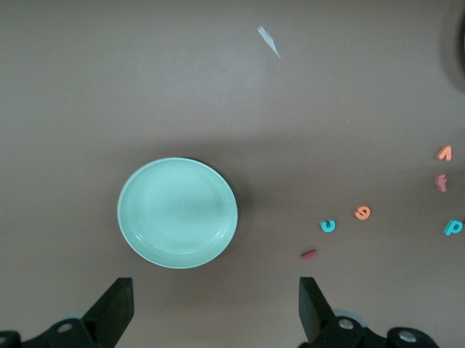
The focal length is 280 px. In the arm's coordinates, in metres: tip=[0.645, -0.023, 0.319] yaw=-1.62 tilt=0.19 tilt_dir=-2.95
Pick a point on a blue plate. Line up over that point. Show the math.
Blue plate: at (178, 206)
Spot straight below the gripper: (219, 162)
Offset right in the picture ~ -0.074 m
Offset up in the picture ~ -0.073 m
Picture right, in the arm's axes = (cos(yaw), sin(yaw)) = (cos(-1.62), sin(-1.62)) = (-0.049, -0.999)
Picture up, in the arm's axes = (-sin(yaw), cos(yaw)) = (0.999, -0.049)
Move = offset right * picture right + offset up * picture up = -0.074 * (-0.049, -0.999) + (-0.073) * (0.999, -0.049) = (-0.069, 0.078) m
New position = tip + move = (0.645, -0.023) + (-0.069, 0.078) = (0.576, 0.055) m
Distance to move = sqrt((-0.069)**2 + 0.078**2) = 0.104 m
Lined up to begin with (within 0.02 m)? 0.104 >= 0.02, so no
